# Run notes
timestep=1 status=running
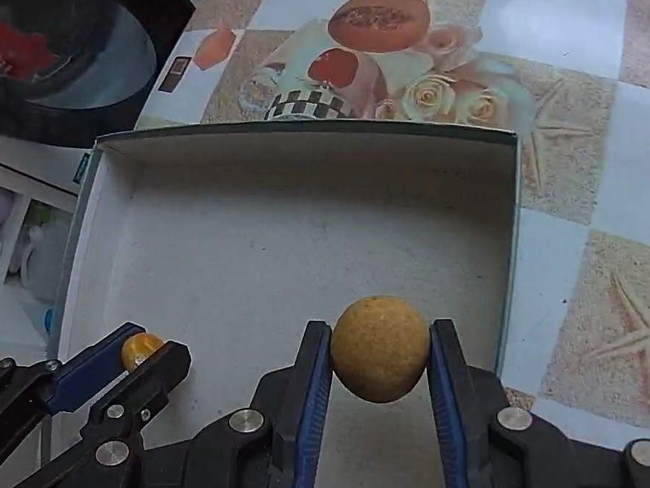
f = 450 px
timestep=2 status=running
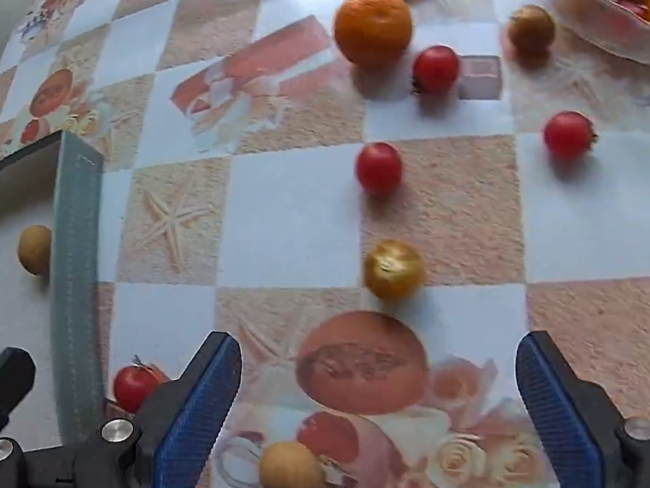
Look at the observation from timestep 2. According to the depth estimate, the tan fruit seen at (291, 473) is 143 mm from the camera.
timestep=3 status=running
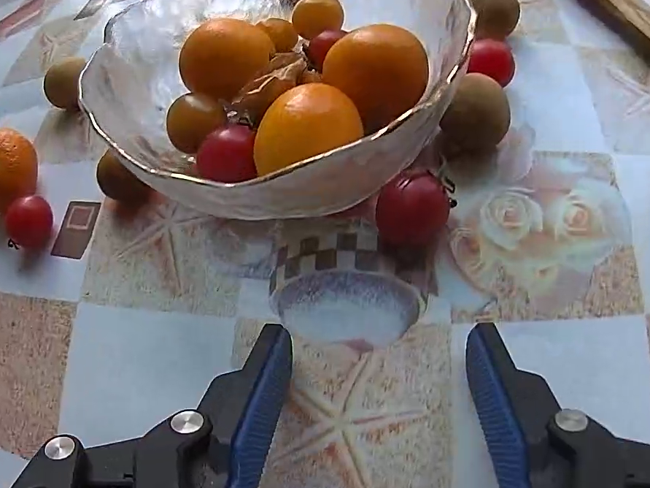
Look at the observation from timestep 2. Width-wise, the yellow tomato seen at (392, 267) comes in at 22 mm.
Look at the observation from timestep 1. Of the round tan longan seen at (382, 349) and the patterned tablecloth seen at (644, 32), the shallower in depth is the round tan longan.
